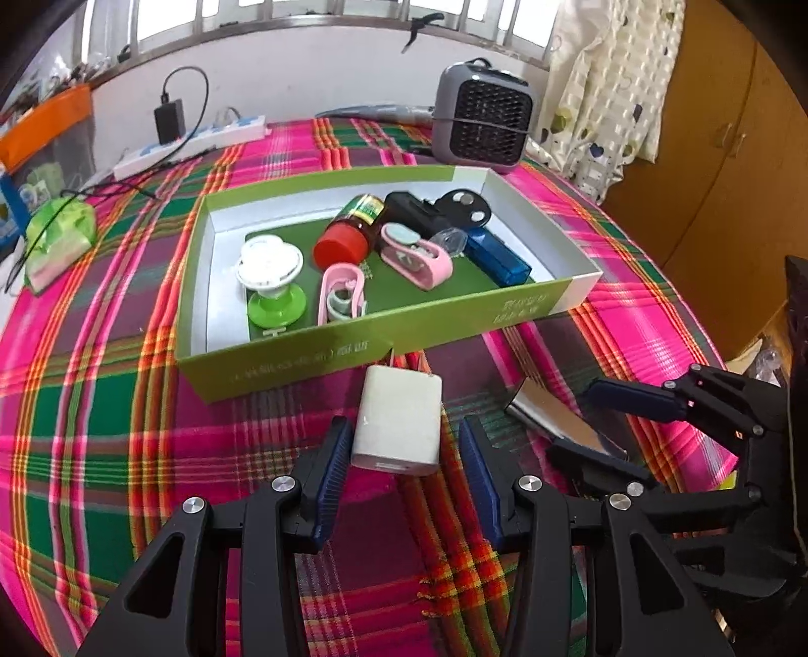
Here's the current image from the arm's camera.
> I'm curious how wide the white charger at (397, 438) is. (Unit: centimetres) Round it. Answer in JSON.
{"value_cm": 3}
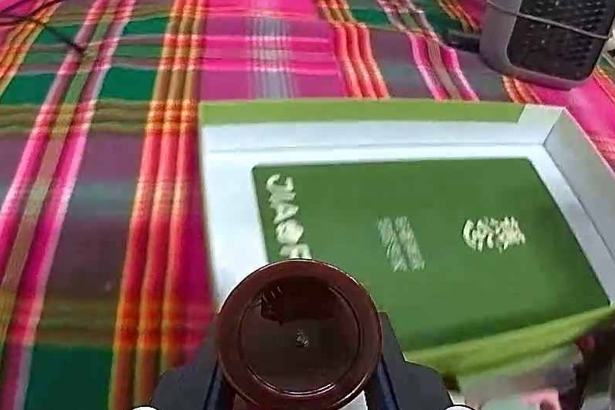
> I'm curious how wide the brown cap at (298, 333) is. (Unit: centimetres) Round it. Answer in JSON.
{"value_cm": 3}
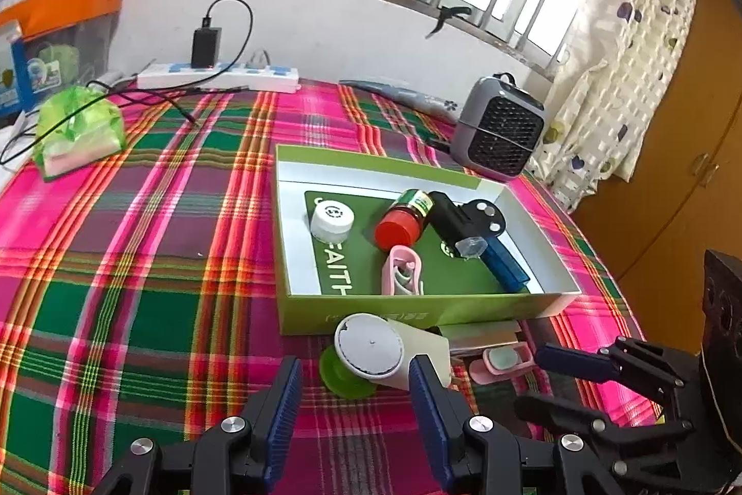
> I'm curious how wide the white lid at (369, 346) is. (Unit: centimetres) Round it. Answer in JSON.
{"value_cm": 3}
